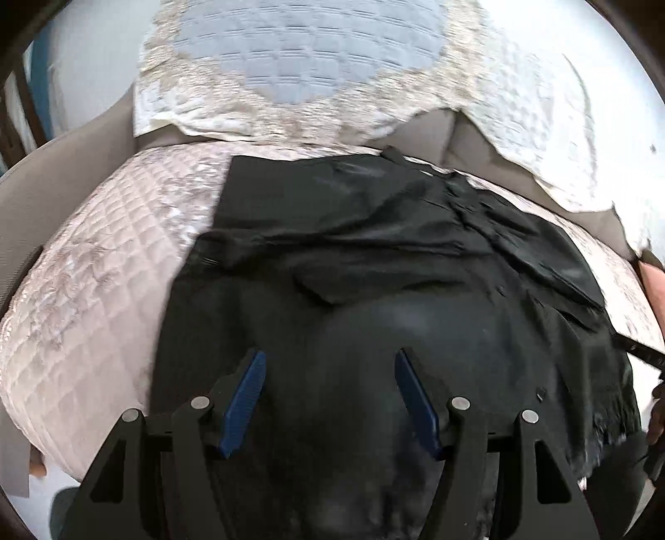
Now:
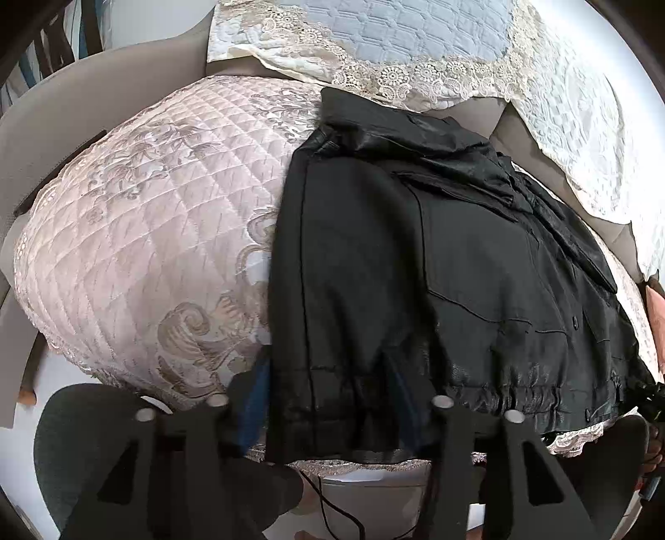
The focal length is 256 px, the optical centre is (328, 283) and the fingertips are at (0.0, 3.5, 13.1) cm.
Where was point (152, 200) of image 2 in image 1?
[70, 352]
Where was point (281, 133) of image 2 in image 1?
[175, 242]
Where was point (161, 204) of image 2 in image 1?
[77, 357]
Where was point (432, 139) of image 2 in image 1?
[340, 209]
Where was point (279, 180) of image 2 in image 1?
[159, 322]
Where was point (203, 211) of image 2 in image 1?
[102, 370]
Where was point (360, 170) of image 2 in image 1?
[234, 296]
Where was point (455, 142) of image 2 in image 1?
[371, 202]
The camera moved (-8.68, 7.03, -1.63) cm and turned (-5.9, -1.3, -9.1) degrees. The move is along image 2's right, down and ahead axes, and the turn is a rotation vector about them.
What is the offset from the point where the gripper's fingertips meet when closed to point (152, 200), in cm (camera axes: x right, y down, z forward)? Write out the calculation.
In image 1: (70, 352)
Lens distortion: too large to triangulate
Depth by eye: about 14.5 cm
Right of the camera: about -12.7 cm
Down from the camera: about -6.0 cm
From the fingertips = (right, down, depth) - fingertips = (-12.7, -6.0, 14.5) - (0.0, 3.5, 13.1) = (-12.7, -9.5, 1.4) cm
Would the fingertips close on that exact spot? no
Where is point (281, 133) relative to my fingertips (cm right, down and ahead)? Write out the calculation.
In image 1: (175, 242)
Lens distortion: too large to triangulate
Depth by eye: about 23.1 cm
Right of the camera: about -4.9 cm
Down from the camera: about -15.7 cm
From the fingertips = (right, down, depth) - fingertips = (-4.9, -15.7, 23.1) - (0.0, 3.5, 13.1) = (-4.9, -19.2, 10.0) cm
Would the fingertips close on that exact spot? no
